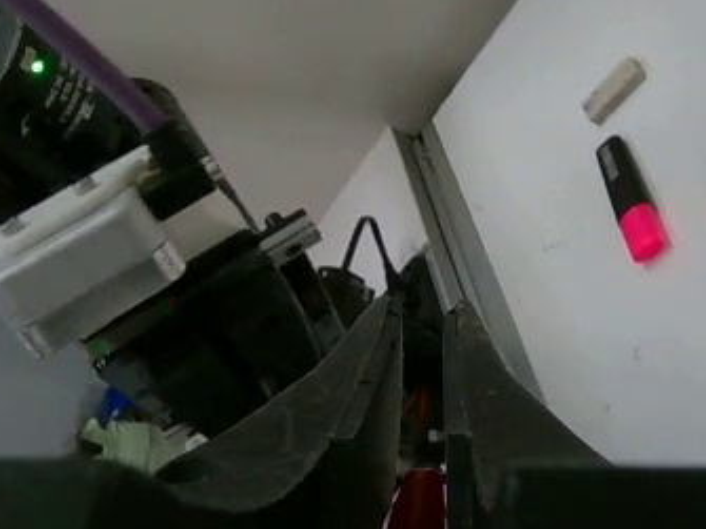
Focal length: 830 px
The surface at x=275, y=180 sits 0.947 m from the camera.
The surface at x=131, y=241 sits 0.207 m from the camera.
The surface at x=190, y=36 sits 0.810 m from the camera.
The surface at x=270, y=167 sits 0.933 m from the camera.
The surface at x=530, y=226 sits 0.656 m from the camera.
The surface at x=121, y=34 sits 0.800 m from the camera.
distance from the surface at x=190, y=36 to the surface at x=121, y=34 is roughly 0.063 m
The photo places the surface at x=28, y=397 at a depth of 2.579 m.
